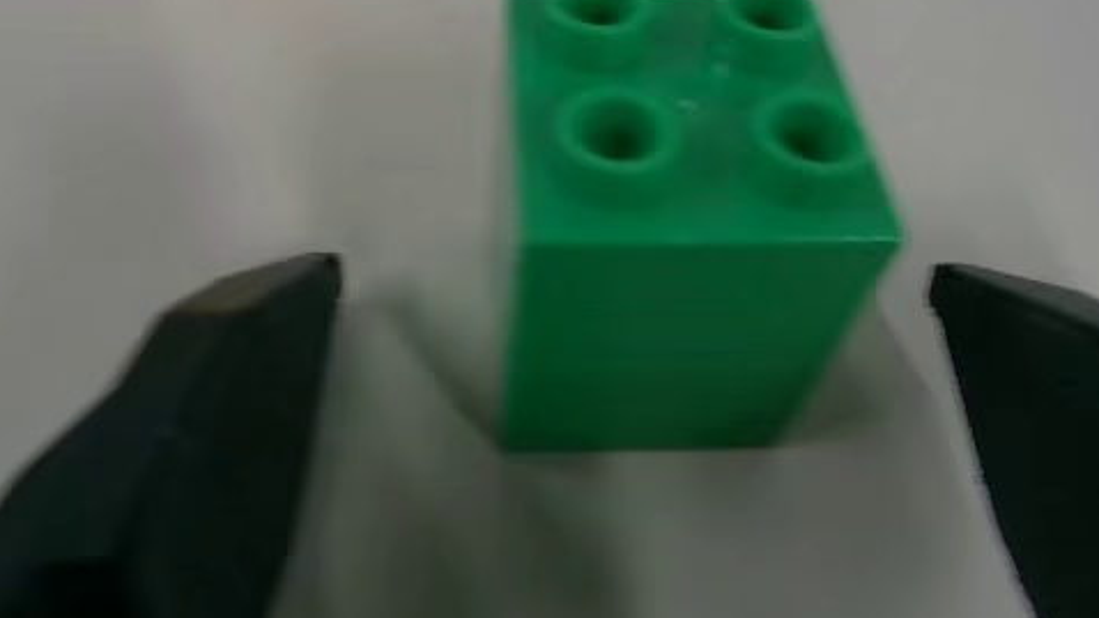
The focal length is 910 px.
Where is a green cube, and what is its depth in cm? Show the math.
Location: (688, 191)
Edges: (520, 209), (895, 214)
Size in the image = √((895 − 520)² + (214 − 209)²) = 375 px
Physical size ≈ 3.2 cm
Depth = focal length × physical size / size in the image = 910 × 3.2 / 375 = 7.8 cm
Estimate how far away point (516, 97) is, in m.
0.085
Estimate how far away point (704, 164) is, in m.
0.081
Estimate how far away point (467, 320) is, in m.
0.105
